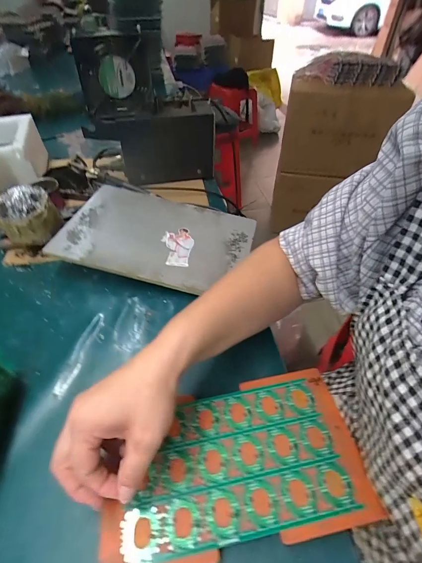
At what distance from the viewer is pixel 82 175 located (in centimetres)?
62.1

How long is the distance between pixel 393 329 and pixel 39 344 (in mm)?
408

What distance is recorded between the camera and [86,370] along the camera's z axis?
37.3 cm

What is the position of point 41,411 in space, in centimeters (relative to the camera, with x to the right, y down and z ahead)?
(-18.7, 14.4, 33.8)

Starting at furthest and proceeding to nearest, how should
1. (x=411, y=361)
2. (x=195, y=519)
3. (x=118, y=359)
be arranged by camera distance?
(x=118, y=359)
(x=195, y=519)
(x=411, y=361)

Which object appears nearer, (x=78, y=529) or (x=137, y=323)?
(x=78, y=529)

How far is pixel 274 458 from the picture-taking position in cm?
28.9

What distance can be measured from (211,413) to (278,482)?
3.38 inches

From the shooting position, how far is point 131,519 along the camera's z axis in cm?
25.8

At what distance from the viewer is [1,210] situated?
48.8 centimetres

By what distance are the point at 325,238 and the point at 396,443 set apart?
0.584ft

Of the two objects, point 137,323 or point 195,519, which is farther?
point 137,323

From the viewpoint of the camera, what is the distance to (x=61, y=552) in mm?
258

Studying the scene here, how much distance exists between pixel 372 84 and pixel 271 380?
1632mm

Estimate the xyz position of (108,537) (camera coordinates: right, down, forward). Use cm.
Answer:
(-8.3, 21.0, 25.0)

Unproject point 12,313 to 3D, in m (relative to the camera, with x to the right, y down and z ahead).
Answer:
(-0.286, 0.045, 0.440)

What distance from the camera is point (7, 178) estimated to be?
0.609 meters

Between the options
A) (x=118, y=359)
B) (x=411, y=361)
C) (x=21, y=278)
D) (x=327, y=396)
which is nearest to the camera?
(x=411, y=361)

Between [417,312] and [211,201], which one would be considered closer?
[417,312]

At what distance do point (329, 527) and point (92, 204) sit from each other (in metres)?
0.542

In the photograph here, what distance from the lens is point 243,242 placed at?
1.714 ft

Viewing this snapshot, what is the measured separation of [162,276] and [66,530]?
0.967 feet

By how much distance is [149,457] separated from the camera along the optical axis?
23.2 centimetres
